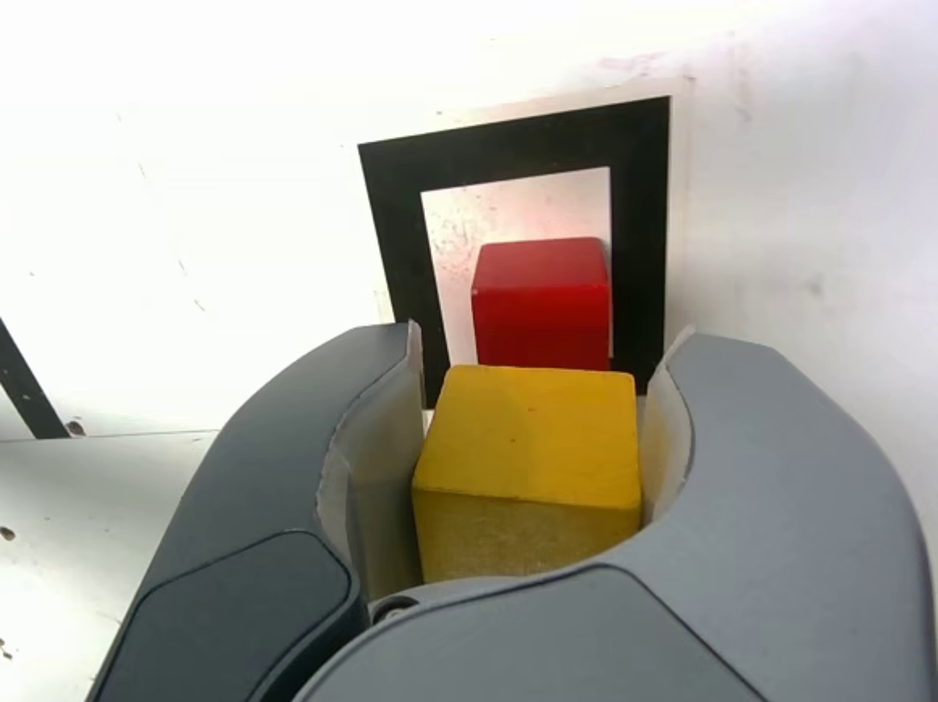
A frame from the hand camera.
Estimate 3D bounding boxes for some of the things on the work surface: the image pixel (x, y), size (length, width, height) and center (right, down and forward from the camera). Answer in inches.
- red cube: [538, 304]; [1.6, 1.2, 1.6]; [0.9, -0.7, 8.2] in

